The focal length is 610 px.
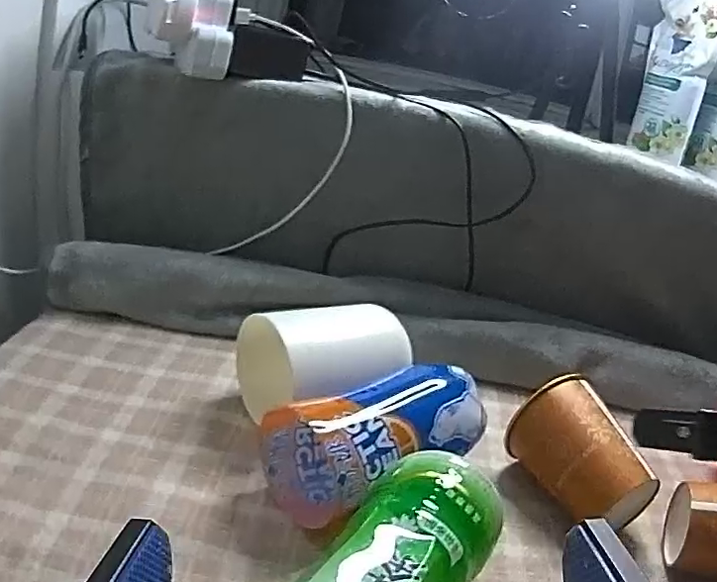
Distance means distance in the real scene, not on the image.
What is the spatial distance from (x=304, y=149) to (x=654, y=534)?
14.90 inches

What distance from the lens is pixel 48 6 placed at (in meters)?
0.447

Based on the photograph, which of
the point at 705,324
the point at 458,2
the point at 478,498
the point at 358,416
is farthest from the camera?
the point at 458,2

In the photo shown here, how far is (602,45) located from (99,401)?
0.517m

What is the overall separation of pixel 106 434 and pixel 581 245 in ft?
1.272

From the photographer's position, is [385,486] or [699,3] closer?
[385,486]

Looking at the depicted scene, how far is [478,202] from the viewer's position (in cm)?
47.9

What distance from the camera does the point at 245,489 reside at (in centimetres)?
31.8

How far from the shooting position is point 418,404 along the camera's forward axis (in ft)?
1.055

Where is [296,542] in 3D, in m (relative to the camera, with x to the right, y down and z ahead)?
(-0.032, 0.126, 0.288)

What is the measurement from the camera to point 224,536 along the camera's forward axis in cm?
28.2

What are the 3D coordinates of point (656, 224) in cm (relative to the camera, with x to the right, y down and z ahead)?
(25.0, -6.2, 47.1)

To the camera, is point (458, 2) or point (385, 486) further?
point (458, 2)

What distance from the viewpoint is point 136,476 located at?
311mm

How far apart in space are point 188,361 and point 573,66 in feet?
1.390

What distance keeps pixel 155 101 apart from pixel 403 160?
207mm

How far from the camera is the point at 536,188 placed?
471 mm

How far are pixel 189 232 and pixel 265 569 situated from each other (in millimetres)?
318

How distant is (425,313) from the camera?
19.19 inches

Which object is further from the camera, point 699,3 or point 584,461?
point 699,3

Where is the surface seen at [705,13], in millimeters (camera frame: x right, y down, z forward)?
(383, -326, 557)

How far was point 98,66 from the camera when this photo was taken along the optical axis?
46.2 cm

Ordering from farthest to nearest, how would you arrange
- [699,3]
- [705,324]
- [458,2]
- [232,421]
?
[458,2] → [699,3] → [705,324] → [232,421]
